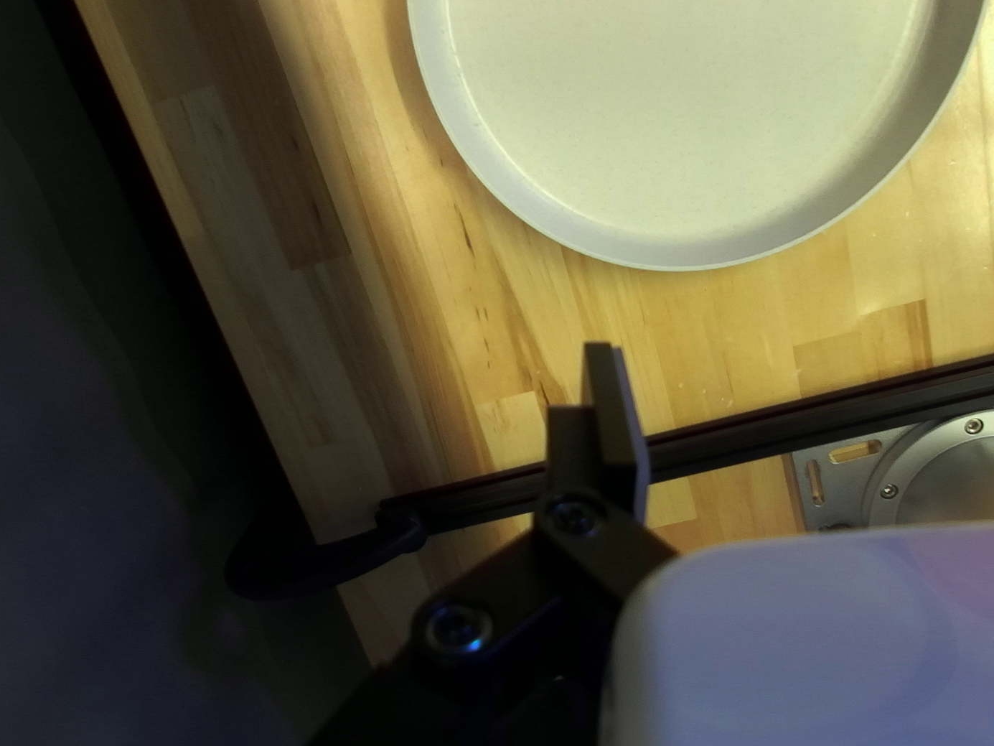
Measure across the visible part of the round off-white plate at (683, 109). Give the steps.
Real size: about 22.4 cm
Opposite edges: (441, 120), (933, 120)
Apparent size = 933 - 441 = 492 px
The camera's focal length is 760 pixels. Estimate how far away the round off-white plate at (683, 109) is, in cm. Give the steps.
Distance = focal length * real size / apparent size = 760 * 22.4 / 492 = 34.6 cm
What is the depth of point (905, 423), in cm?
41.4
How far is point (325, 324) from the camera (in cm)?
41.0
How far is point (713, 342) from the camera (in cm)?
40.7
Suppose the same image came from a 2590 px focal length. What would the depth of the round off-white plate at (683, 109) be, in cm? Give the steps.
Distance = focal length * real size / apparent size = 2590 * 22.4 / 492 = 117.9 cm
